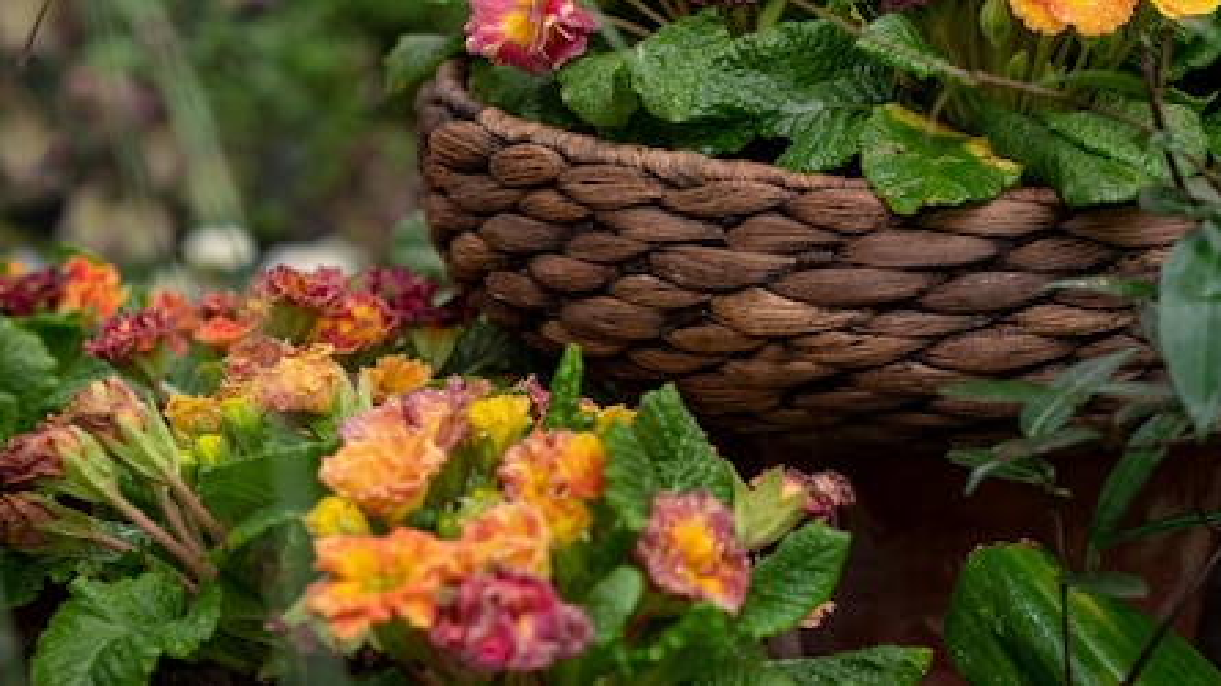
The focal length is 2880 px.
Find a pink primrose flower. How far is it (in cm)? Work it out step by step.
Location: (508, 624)
Edge pixels: (434, 624), (594, 629)
Size in pixels = √((594 − 434)² + (629 − 624)²) = 160 px
Real size ≈ 4.2 cm
Depth = focal length × real size / size in pixels = 2880 × 4.2 / 160 = 75.6 cm
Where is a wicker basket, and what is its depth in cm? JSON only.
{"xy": [862, 273], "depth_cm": 88.7}
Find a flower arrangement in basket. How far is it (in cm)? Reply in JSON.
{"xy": [975, 56], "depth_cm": 92.6}
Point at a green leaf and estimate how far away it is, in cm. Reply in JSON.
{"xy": [1208, 311], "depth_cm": 73.8}
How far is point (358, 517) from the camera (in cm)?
79.1
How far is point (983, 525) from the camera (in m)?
0.97
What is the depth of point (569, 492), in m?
0.81
